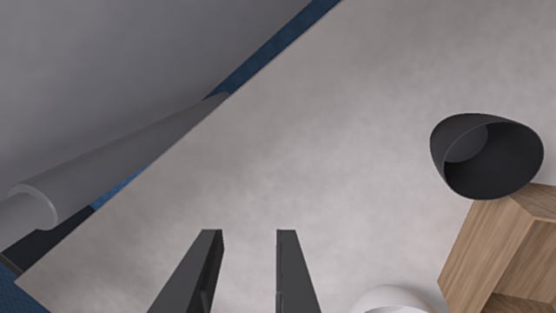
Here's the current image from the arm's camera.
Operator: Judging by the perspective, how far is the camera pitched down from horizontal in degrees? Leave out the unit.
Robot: 65
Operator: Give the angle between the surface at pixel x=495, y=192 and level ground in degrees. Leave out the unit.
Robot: 88
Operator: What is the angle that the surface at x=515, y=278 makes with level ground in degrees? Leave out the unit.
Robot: 0
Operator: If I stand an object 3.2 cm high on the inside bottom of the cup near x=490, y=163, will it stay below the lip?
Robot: Yep
